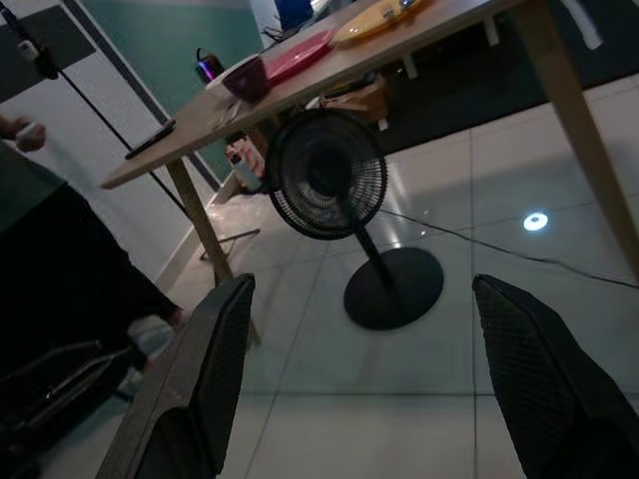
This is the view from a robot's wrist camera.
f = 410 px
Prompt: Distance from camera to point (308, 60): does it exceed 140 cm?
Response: no

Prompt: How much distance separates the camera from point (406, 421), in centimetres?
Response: 93.5 cm

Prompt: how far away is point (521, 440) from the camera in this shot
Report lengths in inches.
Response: 3.2 in

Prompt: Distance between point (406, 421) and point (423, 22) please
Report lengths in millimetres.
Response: 822 mm

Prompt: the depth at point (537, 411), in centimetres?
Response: 7.8 cm

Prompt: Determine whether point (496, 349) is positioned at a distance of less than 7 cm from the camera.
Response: no

